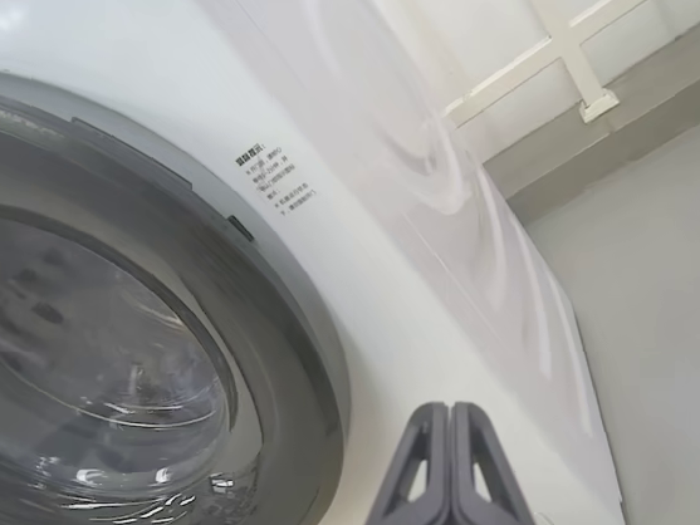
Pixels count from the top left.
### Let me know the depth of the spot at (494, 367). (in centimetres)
Maybe 44.3 centimetres.

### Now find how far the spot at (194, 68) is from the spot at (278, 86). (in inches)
roughly 1.9 inches

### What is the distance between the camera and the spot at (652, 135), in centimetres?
About 97.5 centimetres.

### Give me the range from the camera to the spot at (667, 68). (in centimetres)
Around 102.5 centimetres.

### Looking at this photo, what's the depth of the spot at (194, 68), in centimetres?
It's about 37.7 centimetres away.

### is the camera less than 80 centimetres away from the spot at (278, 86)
yes

